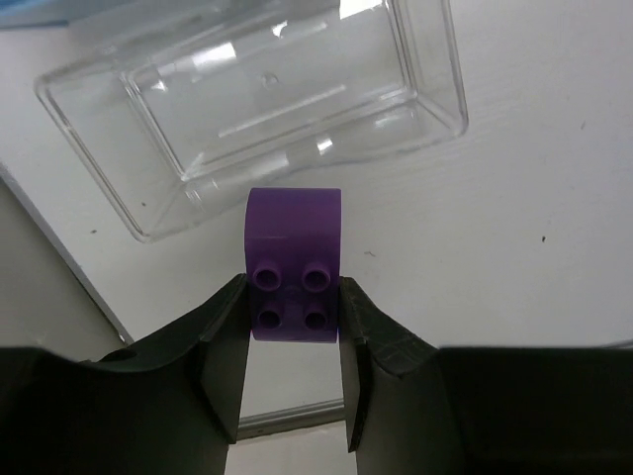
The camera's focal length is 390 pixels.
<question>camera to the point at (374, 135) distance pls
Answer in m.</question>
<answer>0.226 meters.</answer>
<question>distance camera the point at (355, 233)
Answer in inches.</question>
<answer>10.2 inches.</answer>
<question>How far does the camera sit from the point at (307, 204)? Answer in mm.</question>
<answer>132 millimeters.</answer>
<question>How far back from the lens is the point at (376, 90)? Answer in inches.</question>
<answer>8.4 inches.</answer>
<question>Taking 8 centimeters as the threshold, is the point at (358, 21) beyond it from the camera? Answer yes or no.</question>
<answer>Yes.</answer>
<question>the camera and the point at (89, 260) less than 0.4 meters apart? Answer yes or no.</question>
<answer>Yes.</answer>
